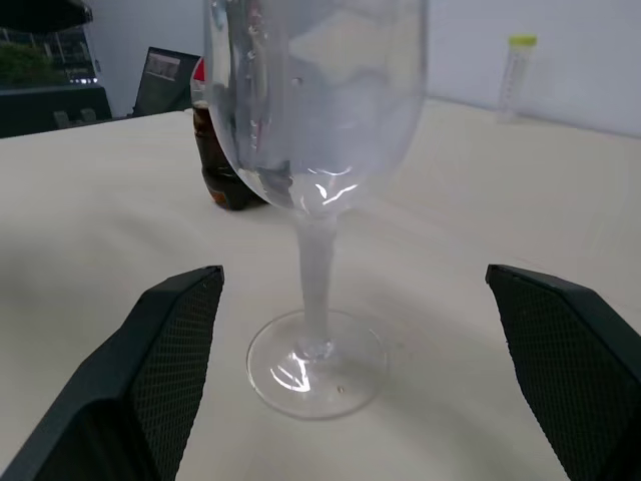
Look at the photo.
The spot at (432, 451) appears at a camera distance of 0.155 m.
As the crow flies, the spot at (563, 414) to the spot at (361, 401) is 0.118 m.
The real-world distance between the spot at (16, 429) and the spot at (448, 459) is approximately 0.177 m.
The spot at (16, 429) lies at roughly 0.164 m from the camera.
As for the spot at (448, 459) and the spot at (544, 277), the farther away is the spot at (448, 459).
Looking at the spot at (578, 310) and the spot at (361, 401), what sits nearer the lens is the spot at (578, 310).
The spot at (563, 414) appears at a camera distance of 0.071 m.
The segment joining the spot at (578, 310) and the spot at (432, 451) has a length of 0.111 m.
